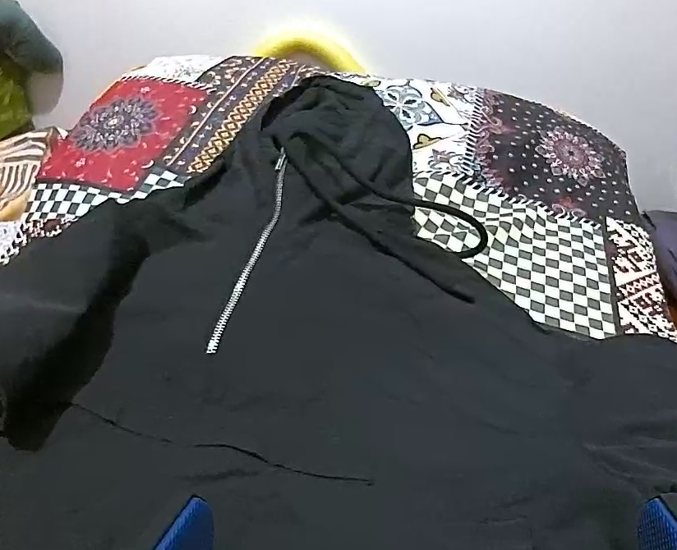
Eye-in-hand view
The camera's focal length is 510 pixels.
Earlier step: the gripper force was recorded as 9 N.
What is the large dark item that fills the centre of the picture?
A black hoodie
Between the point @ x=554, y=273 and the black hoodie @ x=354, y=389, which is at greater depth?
The point @ x=554, y=273.
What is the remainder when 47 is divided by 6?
5
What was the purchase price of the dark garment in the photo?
The price cannot be determined from the photo.
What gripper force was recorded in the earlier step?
9 N
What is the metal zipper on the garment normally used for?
Opening and closing the garment
